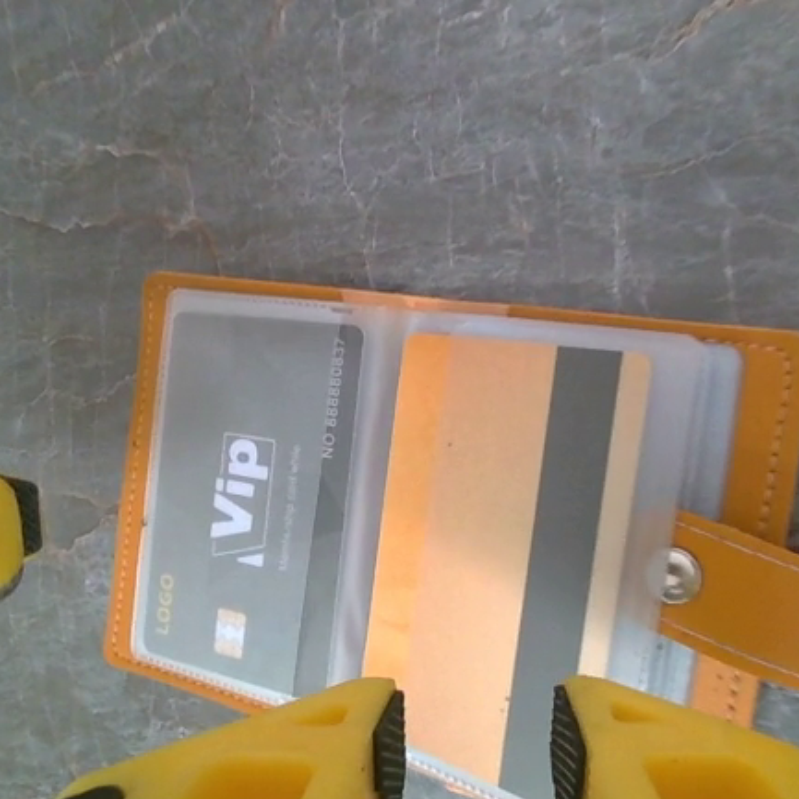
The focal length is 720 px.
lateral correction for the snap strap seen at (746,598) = right
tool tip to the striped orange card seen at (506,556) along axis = 1.9 inches
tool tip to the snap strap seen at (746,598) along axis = 1.1 inches
